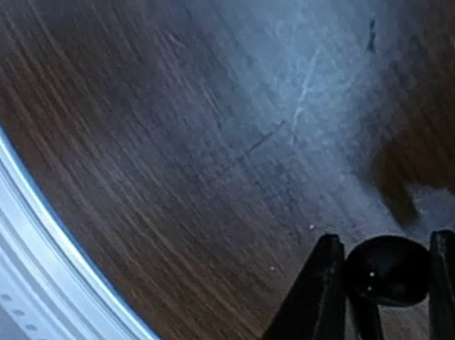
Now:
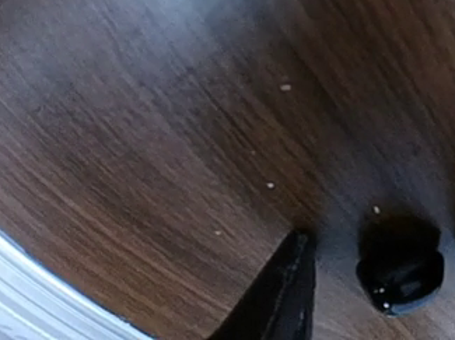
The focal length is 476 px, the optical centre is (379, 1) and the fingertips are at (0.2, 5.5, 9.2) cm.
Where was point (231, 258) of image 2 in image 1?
[280, 292]
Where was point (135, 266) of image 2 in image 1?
[205, 301]
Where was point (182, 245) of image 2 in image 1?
[244, 279]
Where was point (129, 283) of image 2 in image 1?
[197, 319]
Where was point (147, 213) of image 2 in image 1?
[222, 249]
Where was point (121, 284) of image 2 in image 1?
[189, 320]
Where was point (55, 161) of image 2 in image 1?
[160, 204]
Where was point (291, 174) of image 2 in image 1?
[328, 216]
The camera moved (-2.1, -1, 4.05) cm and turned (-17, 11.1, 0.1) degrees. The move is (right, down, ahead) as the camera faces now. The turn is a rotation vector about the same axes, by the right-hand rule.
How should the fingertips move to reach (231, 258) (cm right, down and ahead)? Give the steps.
In image 1: (280, 292)
Lens distortion: too large to triangulate
Depth ~ 9.6 cm
Right of the camera ~ -3.4 cm
Down from the camera ~ 6.0 cm
Offset = (right, down, depth) - fingertips = (-3.4, 6.0, 9.6) - (0.2, 5.5, 9.2) = (-3.6, 0.5, 0.4) cm
Would the fingertips close on that exact spot? maybe
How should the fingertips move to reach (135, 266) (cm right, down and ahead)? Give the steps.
In image 1: (205, 301)
Lens distortion: too large to triangulate
Depth ~ 10.2 cm
Right of the camera ~ -6.5 cm
Down from the camera ~ 7.1 cm
Offset = (right, down, depth) - fingertips = (-6.5, 7.1, 10.2) - (0.2, 5.5, 9.2) = (-6.7, 1.6, 1.0) cm
Would the fingertips close on that exact spot? no
